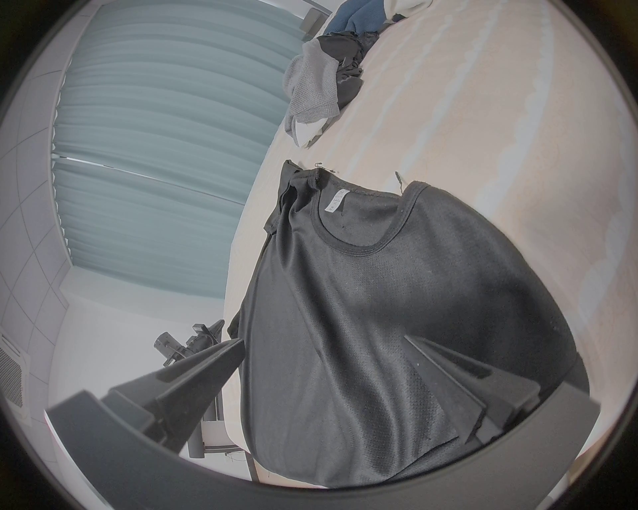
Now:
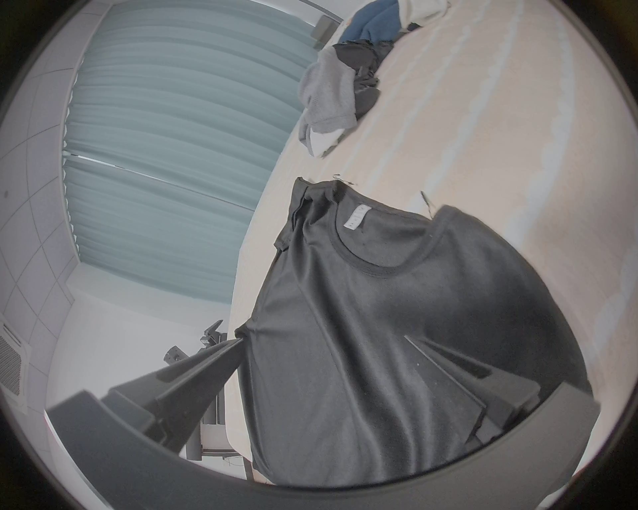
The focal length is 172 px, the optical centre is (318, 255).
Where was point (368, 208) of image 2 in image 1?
[347, 191]
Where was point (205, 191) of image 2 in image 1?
[195, 186]
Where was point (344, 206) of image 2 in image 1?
[326, 192]
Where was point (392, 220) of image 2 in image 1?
[369, 200]
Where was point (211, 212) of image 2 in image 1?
[202, 208]
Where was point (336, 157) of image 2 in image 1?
[320, 146]
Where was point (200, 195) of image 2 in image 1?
[190, 191]
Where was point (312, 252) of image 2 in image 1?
[297, 238]
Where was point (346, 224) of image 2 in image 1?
[327, 208]
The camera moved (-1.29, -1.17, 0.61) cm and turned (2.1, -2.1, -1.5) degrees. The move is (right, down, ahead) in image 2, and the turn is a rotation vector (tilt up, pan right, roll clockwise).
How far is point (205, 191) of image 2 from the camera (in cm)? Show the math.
Same point in image 1: (195, 186)
Lens distortion: too large to triangulate
Estimated depth: about 134.0 cm
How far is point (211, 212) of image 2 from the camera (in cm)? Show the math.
Same point in image 1: (202, 208)
Lens distortion: too large to triangulate
Estimated depth: about 148.5 cm
